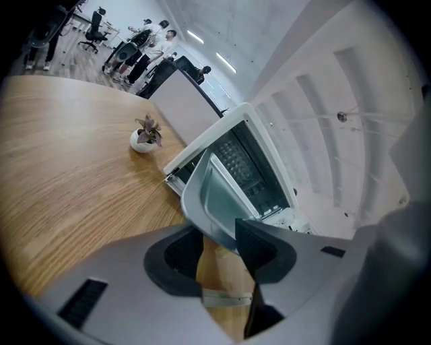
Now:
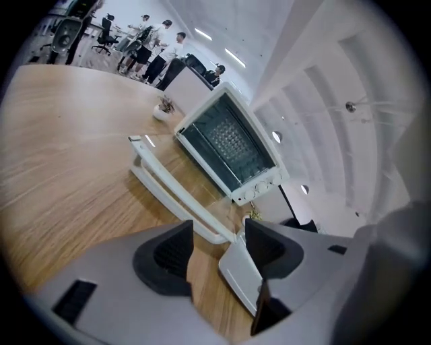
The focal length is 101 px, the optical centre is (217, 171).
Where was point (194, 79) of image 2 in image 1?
[187, 85]
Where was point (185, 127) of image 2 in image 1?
[181, 166]
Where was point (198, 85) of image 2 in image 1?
[192, 93]
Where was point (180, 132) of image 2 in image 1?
[173, 173]
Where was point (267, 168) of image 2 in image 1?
[279, 209]
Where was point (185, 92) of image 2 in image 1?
[175, 101]
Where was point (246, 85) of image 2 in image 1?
[236, 90]
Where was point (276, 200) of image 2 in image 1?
hidden
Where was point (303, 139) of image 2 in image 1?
[290, 145]
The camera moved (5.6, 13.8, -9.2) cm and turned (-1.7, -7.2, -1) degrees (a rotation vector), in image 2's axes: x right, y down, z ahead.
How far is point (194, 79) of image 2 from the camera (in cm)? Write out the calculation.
Same point in image 1: (187, 85)
Lens distortion: too large to triangulate
Estimated depth ≈ 53.0 cm
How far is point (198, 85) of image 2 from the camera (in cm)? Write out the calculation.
Same point in image 1: (192, 93)
Lens distortion: too large to triangulate
Estimated depth ≈ 54.2 cm
